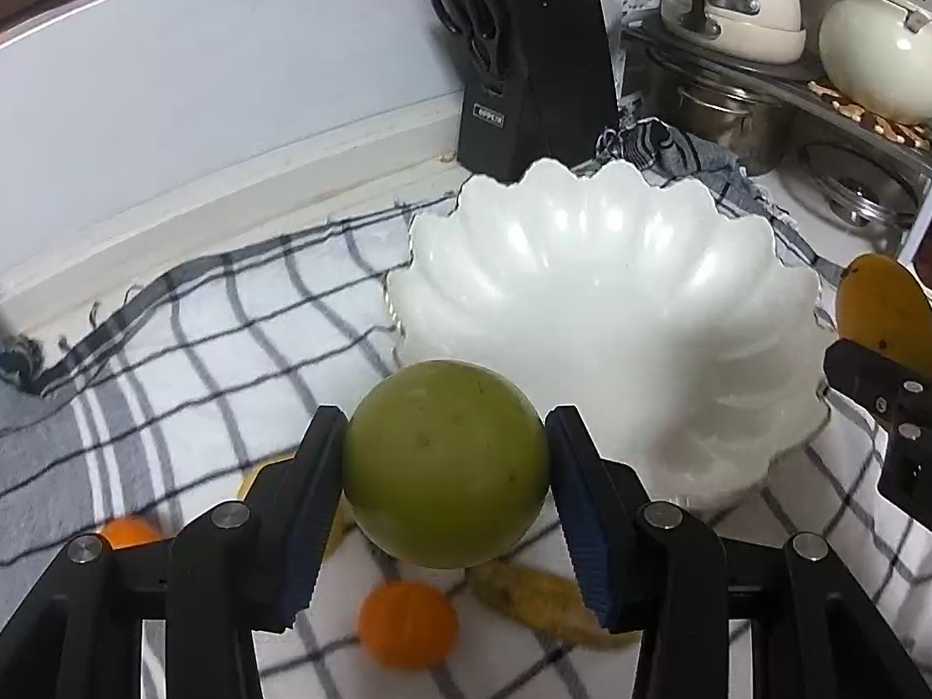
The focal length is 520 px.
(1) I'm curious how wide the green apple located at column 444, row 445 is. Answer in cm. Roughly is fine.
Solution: 4 centimeters
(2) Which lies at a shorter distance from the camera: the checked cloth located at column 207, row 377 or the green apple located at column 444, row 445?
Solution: the green apple
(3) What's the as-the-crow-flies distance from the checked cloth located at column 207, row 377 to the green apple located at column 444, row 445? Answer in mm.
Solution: 300 millimeters
